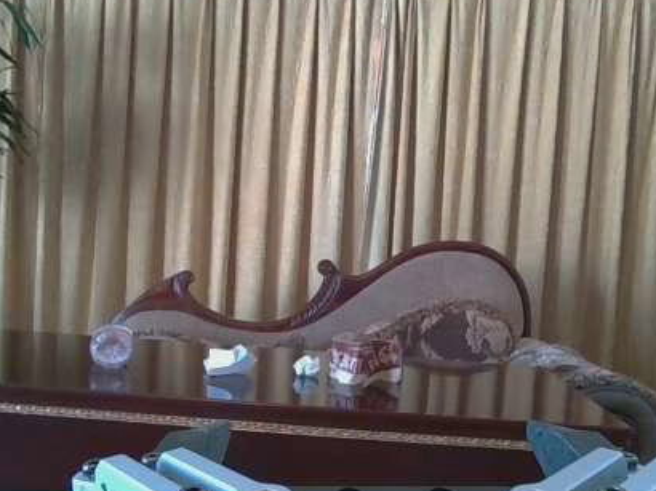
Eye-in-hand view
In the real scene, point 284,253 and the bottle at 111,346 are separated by 2.03 meters, point to point.
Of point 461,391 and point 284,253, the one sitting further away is point 284,253.
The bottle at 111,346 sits 0.99 meters from the camera.
